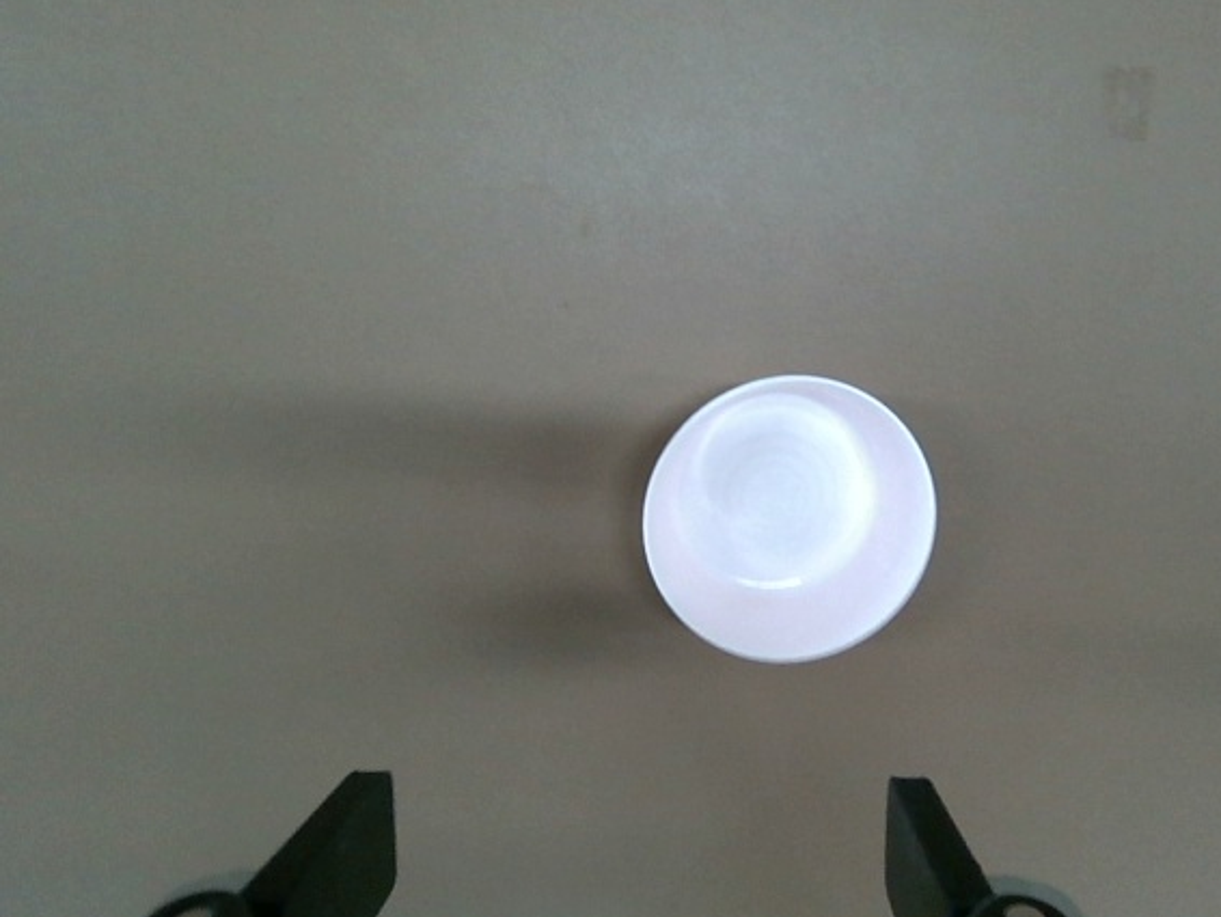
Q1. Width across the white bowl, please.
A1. ~5.1in

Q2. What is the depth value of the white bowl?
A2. ~14.9in

